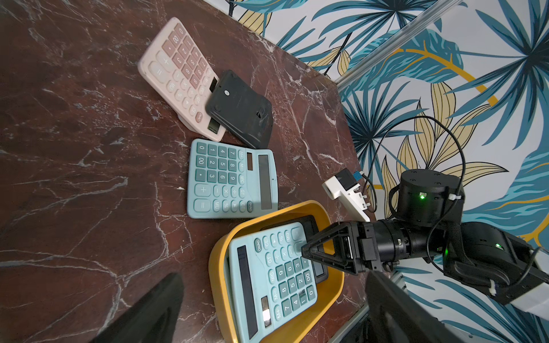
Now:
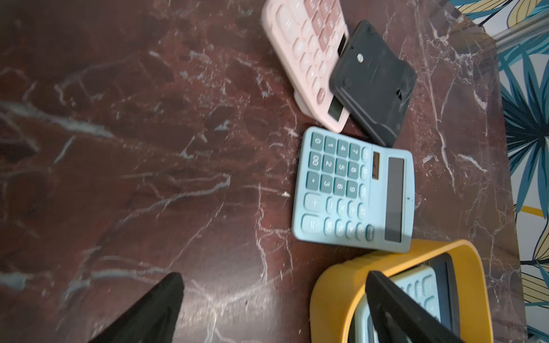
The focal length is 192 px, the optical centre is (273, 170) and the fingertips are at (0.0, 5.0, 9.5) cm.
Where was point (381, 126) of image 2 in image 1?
[248, 135]
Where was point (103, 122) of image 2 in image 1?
out of view
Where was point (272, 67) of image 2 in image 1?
[159, 99]
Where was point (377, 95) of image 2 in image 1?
[242, 115]
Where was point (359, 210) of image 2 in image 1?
[239, 191]
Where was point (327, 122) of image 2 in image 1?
[207, 134]
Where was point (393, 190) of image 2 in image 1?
[263, 176]
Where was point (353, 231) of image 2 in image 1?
[236, 206]
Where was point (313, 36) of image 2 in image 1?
[184, 79]
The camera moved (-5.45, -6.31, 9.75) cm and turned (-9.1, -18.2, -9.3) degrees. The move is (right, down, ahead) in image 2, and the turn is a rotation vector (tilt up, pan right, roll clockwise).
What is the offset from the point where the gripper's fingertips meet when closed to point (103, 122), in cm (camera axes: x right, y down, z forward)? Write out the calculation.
Same point in image 1: out of view, so can't triangulate
Depth by eye ≈ 15.2 cm
Right of the camera ≈ -13.5 cm
Down from the camera ≈ -3.6 cm
From the fingertips = (right, down, depth) − fingertips = (-13.5, -3.6, 15.2) − (0.0, 5.0, 9.5) = (-13.5, -8.6, 5.7) cm
Between the fingers? no
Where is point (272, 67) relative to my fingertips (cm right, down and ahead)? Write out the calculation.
Same point in image 1: (159, 99)
Lens distortion: small
Without the rotation = (159, 99) rotated by (9.1, 18.2, 9.3) degrees = (239, 60)
Disparity in x = 239 − 272 = -33 px
Pixels from centre = 239 − 273 = -34 px
Depth = (focal length × move right − pixels from centre × move ahead) / disparity = (192 × (-5.45) − (-34) × 9.75) / (-33) = (-1046.4 − (-331.5)) / (-33) = -714.9 / (-33) = 21.7 cm
Right of the camera ≈ -0.2 cm
Down from the camera ≈ -10.9 cm
From the fingertips = (right, down, depth) − fingertips = (-0.2, -10.9, 21.7) − (0.0, 5.0, 9.5) = (-0.2, -15.9, 12.2) cm
Between the fingers? no
